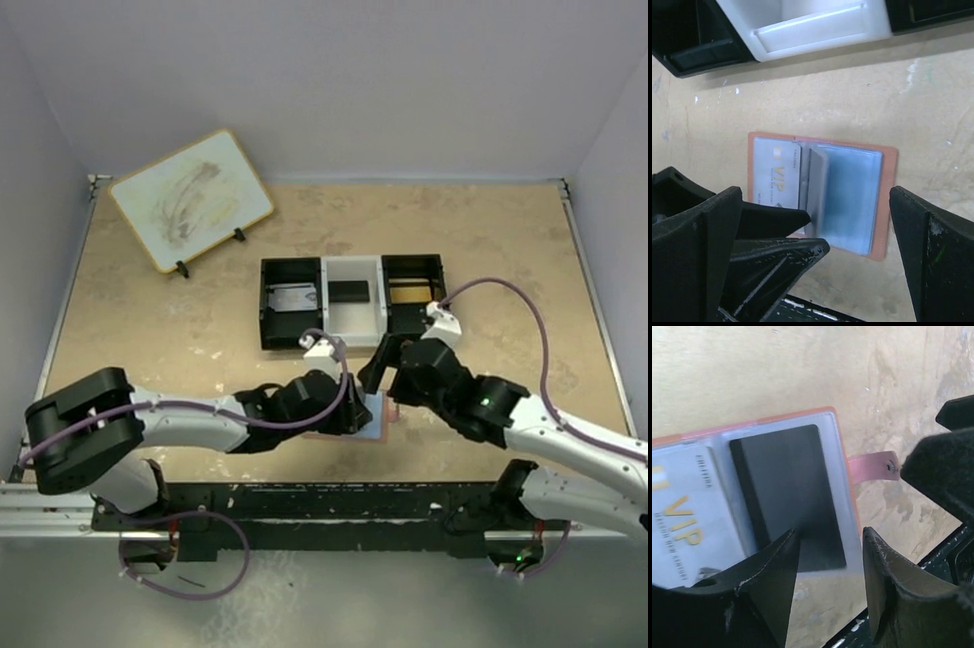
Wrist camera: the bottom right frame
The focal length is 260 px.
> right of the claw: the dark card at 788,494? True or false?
False
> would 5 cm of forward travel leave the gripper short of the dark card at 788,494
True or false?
False
